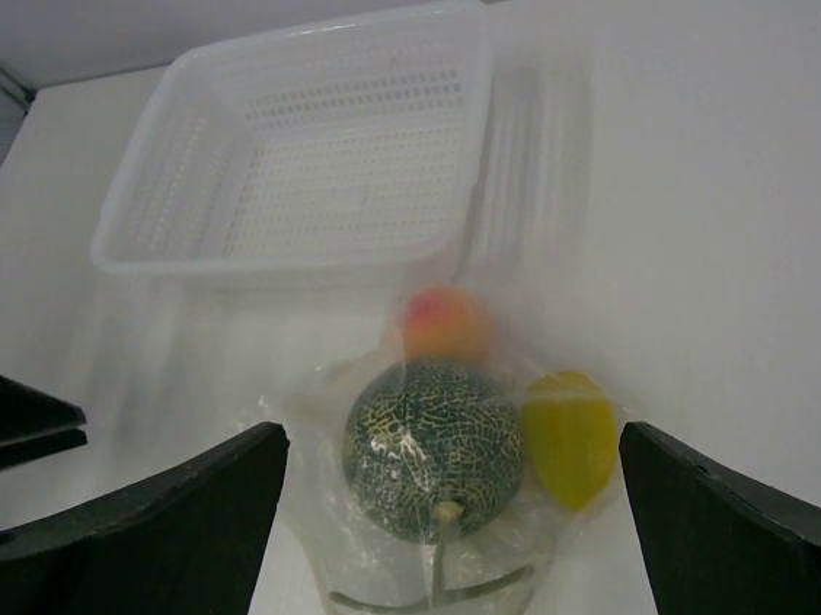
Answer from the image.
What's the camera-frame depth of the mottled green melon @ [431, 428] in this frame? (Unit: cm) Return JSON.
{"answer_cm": 33.2}

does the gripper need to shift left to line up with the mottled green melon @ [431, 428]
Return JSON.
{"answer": true}

